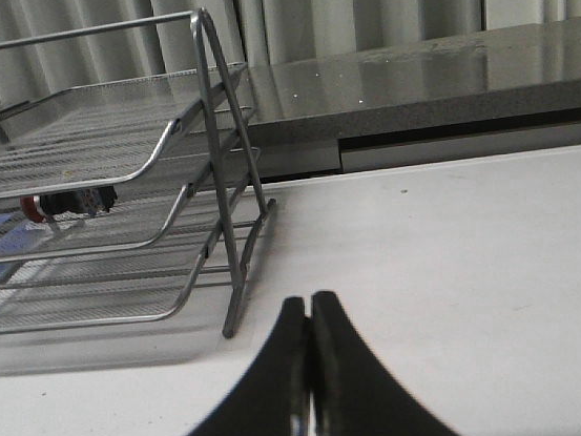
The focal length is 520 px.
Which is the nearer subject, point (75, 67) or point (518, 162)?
point (518, 162)

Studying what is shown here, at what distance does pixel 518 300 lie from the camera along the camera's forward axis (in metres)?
0.434

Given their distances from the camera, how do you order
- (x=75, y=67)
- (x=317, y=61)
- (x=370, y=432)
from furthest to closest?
(x=75, y=67), (x=317, y=61), (x=370, y=432)

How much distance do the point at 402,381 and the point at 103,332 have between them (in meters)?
0.284

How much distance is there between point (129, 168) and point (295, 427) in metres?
0.372

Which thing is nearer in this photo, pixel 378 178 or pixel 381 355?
pixel 381 355

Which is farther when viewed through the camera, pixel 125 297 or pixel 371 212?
pixel 371 212

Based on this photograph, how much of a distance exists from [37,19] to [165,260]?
994 millimetres

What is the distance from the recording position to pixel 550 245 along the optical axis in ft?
1.642

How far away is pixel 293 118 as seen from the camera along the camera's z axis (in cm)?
73.6

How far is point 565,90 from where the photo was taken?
0.665 metres

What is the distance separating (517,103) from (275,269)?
0.401 meters

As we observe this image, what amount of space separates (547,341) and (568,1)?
1036mm

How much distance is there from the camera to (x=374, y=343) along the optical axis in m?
0.420

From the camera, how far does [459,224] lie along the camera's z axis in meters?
0.567

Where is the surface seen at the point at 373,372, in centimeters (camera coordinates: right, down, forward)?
(1.3, 2.4, 8.1)

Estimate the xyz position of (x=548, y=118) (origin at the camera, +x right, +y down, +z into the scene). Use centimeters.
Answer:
(35.6, -13.8, 70.4)

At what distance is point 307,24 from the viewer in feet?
4.144

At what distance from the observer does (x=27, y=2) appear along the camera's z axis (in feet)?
4.116

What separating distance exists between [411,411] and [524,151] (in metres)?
0.725

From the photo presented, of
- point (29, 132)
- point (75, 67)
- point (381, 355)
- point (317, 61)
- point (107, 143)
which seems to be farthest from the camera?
point (75, 67)

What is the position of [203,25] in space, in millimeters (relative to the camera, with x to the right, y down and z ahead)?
(-78, -173, 461)

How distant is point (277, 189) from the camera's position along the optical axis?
746 mm
